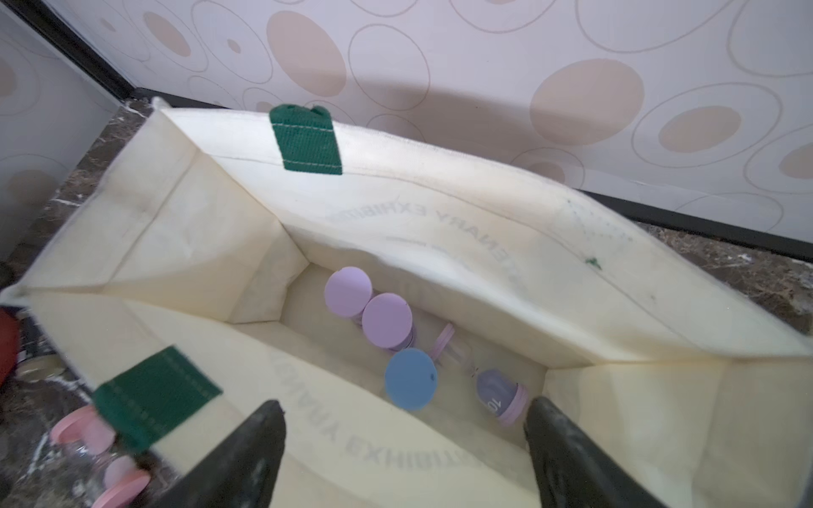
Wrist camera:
Along the approach axis only, how far from the fingertips to the blue-capped hourglass at x=411, y=384 in centimeters? Roughly is fine. Say it as you would aloud. Ten centimetres
